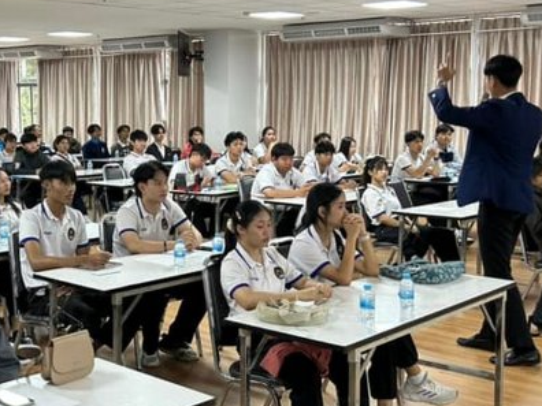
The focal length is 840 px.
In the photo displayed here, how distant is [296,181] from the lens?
28.5 feet

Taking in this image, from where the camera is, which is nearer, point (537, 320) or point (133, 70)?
point (537, 320)

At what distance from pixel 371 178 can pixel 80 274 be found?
371cm

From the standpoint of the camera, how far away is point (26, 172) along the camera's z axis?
10.5 meters

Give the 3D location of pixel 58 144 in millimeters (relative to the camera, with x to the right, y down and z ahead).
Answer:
(-2784, -771, 10814)

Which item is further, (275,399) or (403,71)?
(403,71)

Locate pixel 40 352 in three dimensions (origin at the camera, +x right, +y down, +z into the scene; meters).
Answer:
(-0.76, 0.49, 2.71)

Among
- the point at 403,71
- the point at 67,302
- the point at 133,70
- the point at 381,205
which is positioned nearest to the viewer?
the point at 67,302

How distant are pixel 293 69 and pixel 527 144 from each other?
27.4 feet

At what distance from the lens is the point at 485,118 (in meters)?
4.93

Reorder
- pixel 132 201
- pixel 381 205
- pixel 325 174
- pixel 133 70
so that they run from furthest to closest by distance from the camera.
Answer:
1. pixel 133 70
2. pixel 325 174
3. pixel 381 205
4. pixel 132 201

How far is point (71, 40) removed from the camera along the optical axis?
14.8 meters

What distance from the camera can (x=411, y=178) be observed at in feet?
30.3

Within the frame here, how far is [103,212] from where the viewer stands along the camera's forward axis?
1027 cm

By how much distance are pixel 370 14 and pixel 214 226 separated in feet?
13.0

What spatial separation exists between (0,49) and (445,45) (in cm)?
992

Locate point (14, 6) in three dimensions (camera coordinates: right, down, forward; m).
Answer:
(-2.92, -2.25, 9.34)

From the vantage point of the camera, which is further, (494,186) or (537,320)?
(537,320)

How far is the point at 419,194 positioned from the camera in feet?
30.2

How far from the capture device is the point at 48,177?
4.74 m

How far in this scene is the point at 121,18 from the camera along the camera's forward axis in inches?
428

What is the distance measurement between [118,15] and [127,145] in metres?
2.73

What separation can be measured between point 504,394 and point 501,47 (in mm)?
7283
